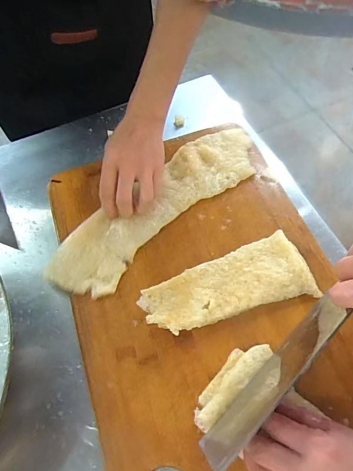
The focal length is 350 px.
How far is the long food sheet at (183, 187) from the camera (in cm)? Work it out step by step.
Opposite edges: (61, 288), (245, 132)
Physical span ≈ 31.3 cm
Apparent span = sqrt((245 - 61)^2 + (288 - 132)^2) = 241 px
Depth = focal length * physical span / apparent span = 350 * 31.3 / 241 = 45.5 cm
